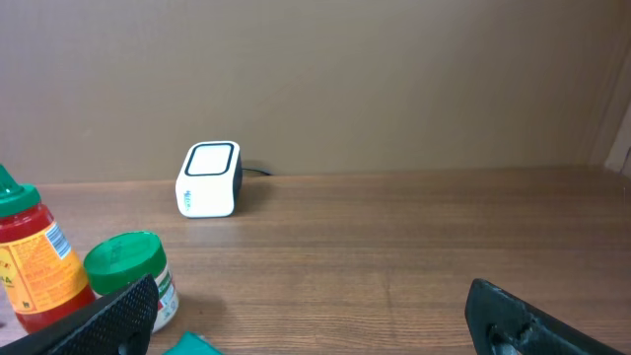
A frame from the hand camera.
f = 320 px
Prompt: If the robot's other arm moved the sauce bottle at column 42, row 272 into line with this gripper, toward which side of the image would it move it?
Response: Right.

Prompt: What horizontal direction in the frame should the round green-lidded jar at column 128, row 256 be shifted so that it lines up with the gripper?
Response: Right.

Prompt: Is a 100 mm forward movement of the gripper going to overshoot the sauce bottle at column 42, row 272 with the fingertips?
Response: No.

